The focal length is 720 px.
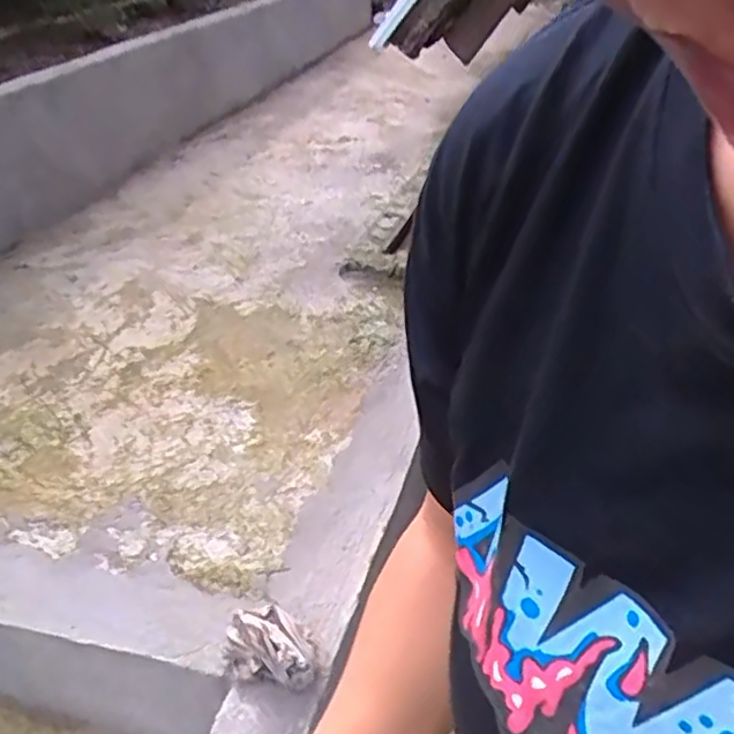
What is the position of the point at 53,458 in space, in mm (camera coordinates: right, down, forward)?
(-558, 163, 1282)

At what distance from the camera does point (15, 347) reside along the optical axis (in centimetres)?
157.0

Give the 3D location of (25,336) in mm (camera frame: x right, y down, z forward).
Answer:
(-771, -69, 1629)

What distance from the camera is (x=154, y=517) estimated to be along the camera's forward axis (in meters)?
1.171

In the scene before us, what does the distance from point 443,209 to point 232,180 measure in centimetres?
222.1

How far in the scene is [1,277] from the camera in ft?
5.836

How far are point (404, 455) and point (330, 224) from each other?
1.056 metres

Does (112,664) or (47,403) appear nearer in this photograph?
(112,664)

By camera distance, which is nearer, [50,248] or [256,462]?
[256,462]

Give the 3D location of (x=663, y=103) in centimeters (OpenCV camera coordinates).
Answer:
(8.4, -7.5, 20.5)

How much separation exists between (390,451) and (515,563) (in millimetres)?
1051

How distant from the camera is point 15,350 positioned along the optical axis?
1564mm

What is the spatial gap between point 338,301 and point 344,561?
0.833 meters

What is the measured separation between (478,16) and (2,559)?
1.268 metres

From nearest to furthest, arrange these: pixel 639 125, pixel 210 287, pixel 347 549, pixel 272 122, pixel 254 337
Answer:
pixel 639 125
pixel 347 549
pixel 254 337
pixel 210 287
pixel 272 122

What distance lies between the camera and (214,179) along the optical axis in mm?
2443

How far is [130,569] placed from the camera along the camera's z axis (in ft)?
3.575

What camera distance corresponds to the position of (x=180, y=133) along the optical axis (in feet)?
8.120

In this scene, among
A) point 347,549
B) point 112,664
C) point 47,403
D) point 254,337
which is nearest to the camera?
point 112,664

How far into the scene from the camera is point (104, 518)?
3.811 feet

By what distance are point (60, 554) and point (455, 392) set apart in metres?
1.009

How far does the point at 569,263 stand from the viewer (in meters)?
0.230
